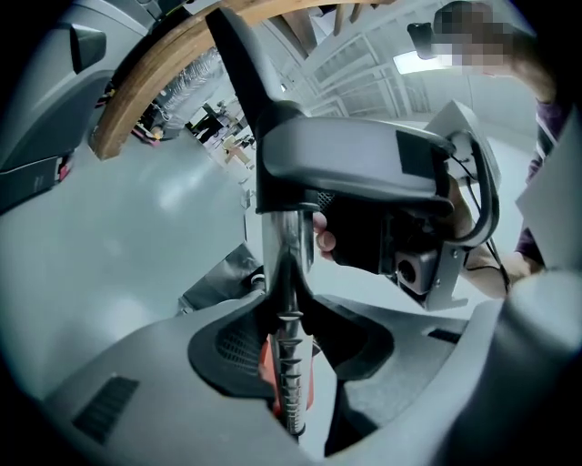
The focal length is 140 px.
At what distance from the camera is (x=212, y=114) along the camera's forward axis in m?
1.98

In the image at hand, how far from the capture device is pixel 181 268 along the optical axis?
0.55 m

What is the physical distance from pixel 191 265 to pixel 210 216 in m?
0.58

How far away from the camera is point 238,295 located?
42.7 centimetres

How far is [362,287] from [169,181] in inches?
55.02

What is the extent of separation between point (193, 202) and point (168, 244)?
20.76 inches

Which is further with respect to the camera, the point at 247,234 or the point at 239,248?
the point at 247,234

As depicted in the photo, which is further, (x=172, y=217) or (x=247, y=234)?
(x=247, y=234)

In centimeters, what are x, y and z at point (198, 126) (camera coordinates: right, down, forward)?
(-174.4, -200.0, 196.0)

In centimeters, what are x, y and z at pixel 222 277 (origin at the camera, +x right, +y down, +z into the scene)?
(-22.5, 15.3, 41.9)

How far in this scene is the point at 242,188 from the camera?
2.72 meters

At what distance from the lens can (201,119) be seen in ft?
5.94

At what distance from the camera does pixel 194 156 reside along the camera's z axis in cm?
146.4

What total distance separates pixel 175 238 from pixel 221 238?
16.58 inches

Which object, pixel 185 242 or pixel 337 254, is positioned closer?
pixel 337 254

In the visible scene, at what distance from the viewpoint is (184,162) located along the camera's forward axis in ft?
3.77

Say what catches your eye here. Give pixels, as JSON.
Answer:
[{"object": "chrome wand", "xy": [287, 273]}]

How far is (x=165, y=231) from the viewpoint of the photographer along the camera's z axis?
589 millimetres
